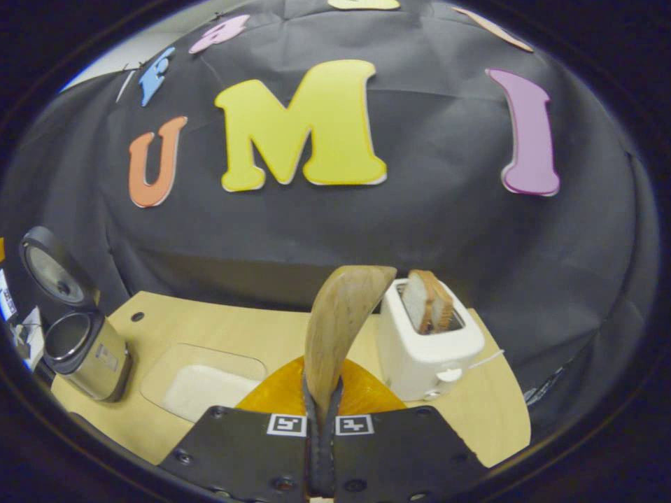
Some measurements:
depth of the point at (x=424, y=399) 0.279 meters, roughly.
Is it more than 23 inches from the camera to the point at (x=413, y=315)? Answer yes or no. no
